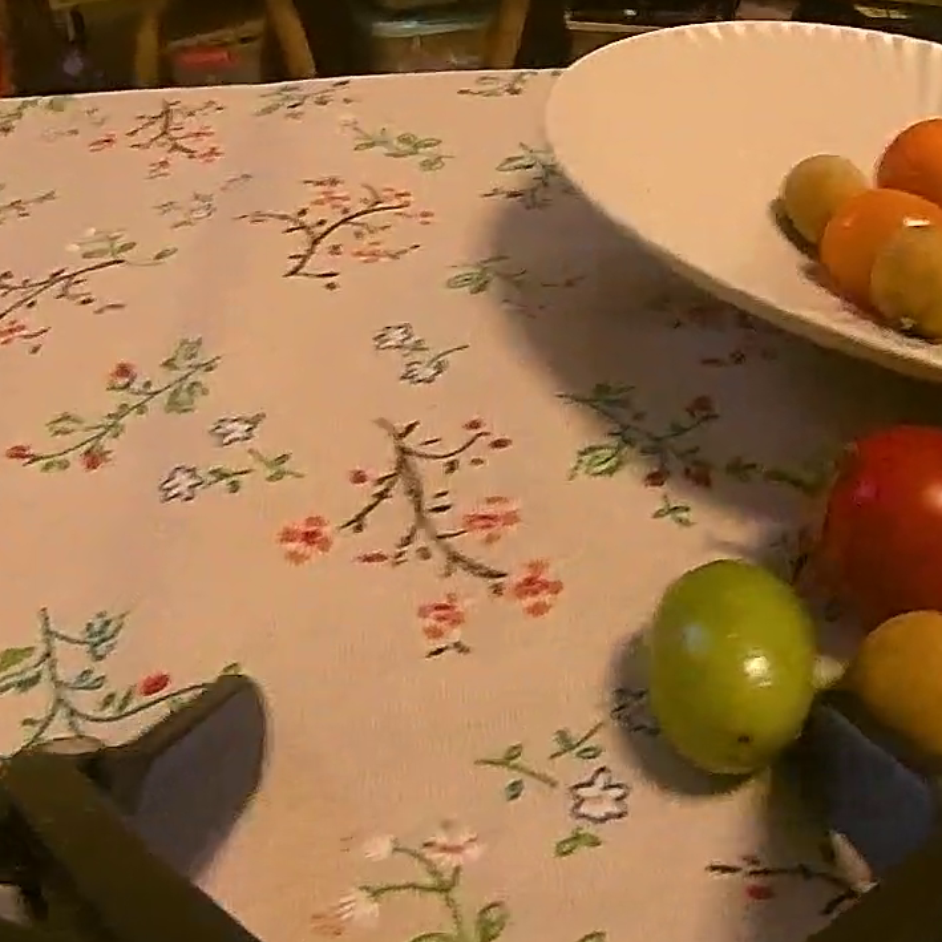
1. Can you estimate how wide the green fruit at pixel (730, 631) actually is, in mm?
It's about 25 mm across.
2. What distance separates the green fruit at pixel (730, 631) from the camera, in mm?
Maybe 145 mm.
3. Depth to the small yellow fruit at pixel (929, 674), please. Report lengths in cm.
It's 12.6 cm away.
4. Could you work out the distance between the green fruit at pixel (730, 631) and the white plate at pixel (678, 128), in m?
It comes to 0.170 m.
